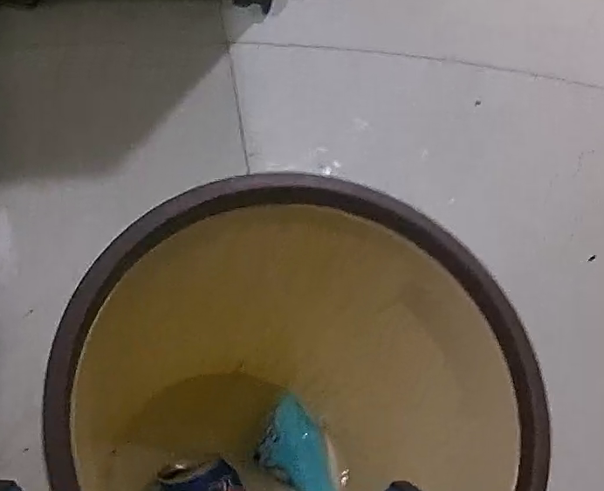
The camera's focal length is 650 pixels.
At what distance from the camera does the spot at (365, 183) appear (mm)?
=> Approx. 692 mm.
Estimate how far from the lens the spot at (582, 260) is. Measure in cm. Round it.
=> Approx. 73 cm.
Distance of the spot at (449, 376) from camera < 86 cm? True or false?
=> True.
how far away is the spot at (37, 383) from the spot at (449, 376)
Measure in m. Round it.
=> Approx. 0.34 m.
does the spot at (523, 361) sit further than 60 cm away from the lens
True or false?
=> False.
